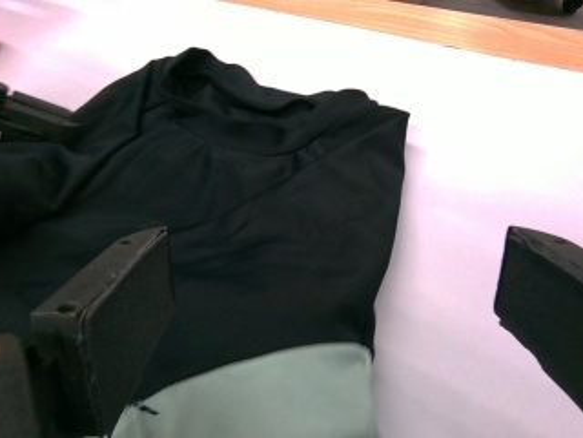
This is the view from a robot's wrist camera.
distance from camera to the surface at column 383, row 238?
17.8 centimetres

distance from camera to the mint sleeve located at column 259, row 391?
15.1 centimetres

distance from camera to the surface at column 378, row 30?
35.0 centimetres

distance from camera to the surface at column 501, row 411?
13.7 centimetres

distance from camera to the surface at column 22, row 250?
19.8 centimetres

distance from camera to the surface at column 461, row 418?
13.7 centimetres

